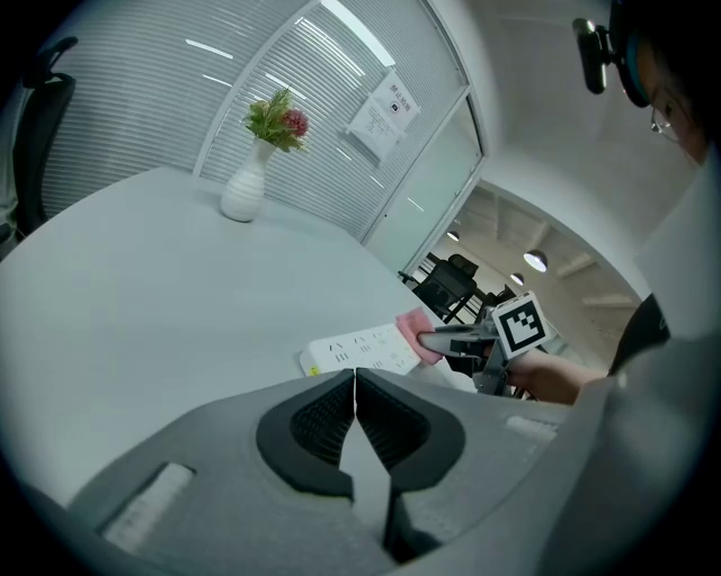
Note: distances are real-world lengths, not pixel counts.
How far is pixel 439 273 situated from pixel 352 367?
1.97m

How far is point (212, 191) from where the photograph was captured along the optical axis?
1.377 feet

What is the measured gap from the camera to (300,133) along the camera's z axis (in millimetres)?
307

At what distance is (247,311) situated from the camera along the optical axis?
0.19 m

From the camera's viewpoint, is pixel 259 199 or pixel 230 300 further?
pixel 259 199

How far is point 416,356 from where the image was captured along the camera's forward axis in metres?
0.27

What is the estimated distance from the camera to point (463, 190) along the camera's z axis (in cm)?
165.2

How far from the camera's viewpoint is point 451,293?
1.74 metres

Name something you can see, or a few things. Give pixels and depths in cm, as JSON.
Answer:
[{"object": "power strip", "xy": [357, 354], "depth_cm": 19.1}]

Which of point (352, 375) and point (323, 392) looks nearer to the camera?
point (323, 392)

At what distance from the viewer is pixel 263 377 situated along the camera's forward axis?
0.14 m

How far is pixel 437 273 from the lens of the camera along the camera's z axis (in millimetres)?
1906

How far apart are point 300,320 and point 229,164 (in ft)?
2.60

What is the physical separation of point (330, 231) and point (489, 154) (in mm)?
2301

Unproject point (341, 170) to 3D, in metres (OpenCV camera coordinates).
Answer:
(-0.096, -0.658, 0.858)

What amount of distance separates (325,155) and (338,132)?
146 millimetres

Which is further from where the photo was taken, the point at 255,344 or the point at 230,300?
the point at 230,300

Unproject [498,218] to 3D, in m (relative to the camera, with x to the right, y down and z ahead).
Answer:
(3.495, -1.682, 3.397)
